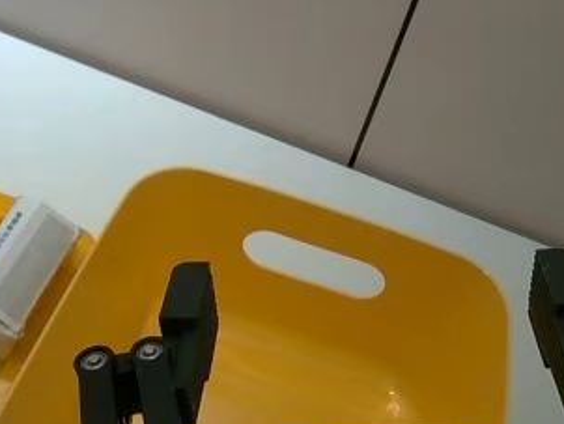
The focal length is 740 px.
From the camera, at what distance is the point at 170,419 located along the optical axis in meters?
0.146

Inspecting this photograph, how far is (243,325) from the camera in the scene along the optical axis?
45.1cm

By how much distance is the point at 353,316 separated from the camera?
42.6cm

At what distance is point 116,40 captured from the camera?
1.697 feet

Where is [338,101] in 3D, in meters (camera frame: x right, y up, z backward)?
(0.038, 0.072, -0.481)

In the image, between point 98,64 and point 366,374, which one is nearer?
point 366,374

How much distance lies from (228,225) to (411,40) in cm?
15.1

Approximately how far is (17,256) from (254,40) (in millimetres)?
210

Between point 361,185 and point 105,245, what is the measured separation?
0.701 ft

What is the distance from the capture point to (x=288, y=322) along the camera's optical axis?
1.457 ft

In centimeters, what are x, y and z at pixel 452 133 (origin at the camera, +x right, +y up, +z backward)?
(11.0, 5.0, -46.4)

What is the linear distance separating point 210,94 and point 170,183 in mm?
161

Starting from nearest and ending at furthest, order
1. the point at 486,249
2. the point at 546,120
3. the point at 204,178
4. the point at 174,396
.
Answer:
the point at 174,396
the point at 204,178
the point at 546,120
the point at 486,249

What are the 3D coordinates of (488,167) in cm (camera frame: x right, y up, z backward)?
(13.6, 3.0, -47.6)

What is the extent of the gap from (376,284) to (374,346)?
51mm

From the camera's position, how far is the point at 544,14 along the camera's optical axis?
37.8 centimetres

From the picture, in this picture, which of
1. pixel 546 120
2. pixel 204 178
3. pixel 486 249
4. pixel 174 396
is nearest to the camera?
pixel 174 396

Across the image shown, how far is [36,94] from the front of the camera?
526mm

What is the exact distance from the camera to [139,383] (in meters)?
0.154

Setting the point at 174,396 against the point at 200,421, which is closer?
the point at 174,396

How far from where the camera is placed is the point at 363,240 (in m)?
0.381

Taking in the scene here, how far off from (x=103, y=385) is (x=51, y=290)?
0.698 ft

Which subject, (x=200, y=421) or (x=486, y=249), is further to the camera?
(x=486, y=249)
